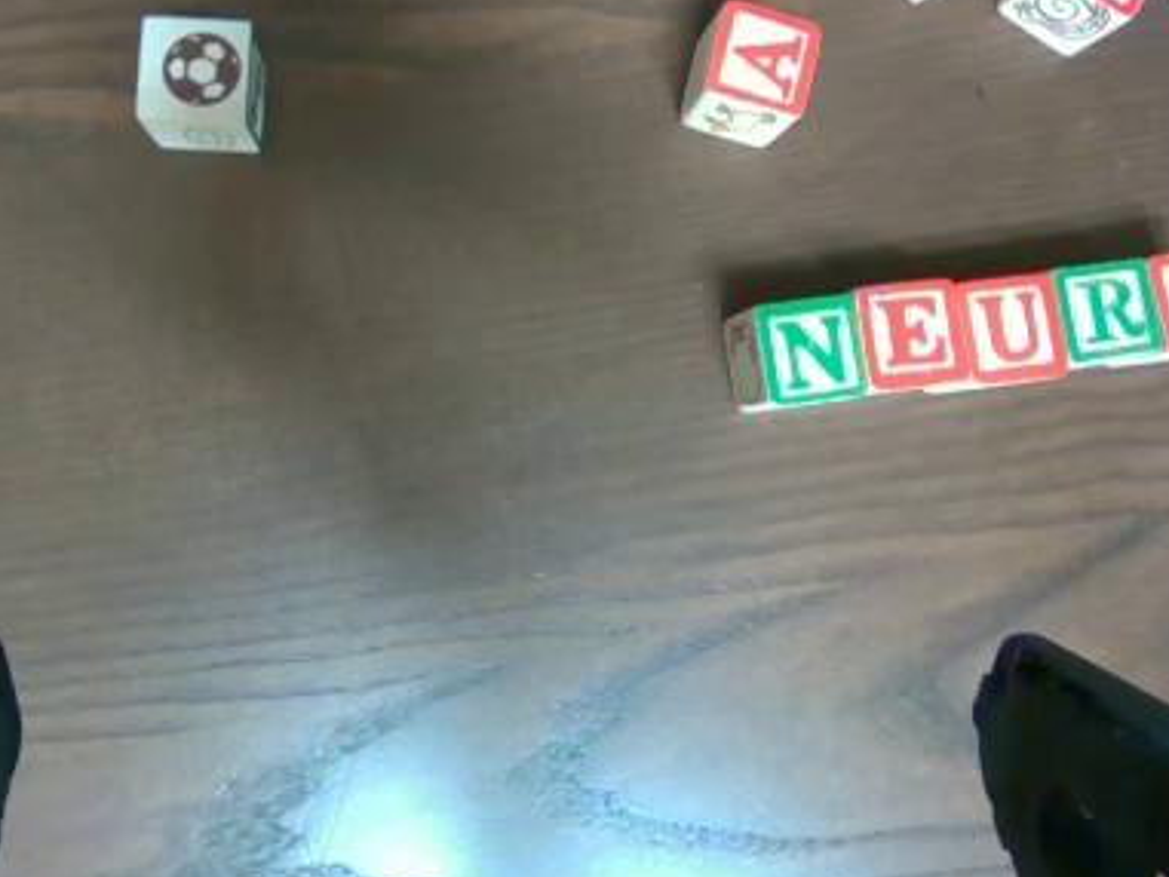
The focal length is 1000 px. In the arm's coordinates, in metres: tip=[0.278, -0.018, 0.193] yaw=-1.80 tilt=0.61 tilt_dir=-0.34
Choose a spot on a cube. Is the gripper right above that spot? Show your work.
Cube: at (756, 72)
Where the gripper would land: (428, 559)
Gap right in the image ~ 0.092 m
Gap up in the image ~ 0.142 m
Image right, in the arm's axes = (cos(yaw), sin(yaw)) = (cos(-1.80), sin(-1.80)) = (-0.227, -0.974)
Image up, in the arm's axes = (-sin(yaw), cos(yaw)) = (0.974, -0.227)
Move = gap right * image right + gap up * image up = 0.092 * (-0.227, -0.974) + 0.142 * (0.974, -0.227) = (0.117, -0.122) m
Target = tip + move = (0.278, -0.018) + (0.117, -0.122) = (0.395, -0.140) m
Length of the move = sqrt(0.117**2 + (-0.122)**2) = 0.169 m
Lined up (within 0.02 m)? 0.169 >= 0.02, so no
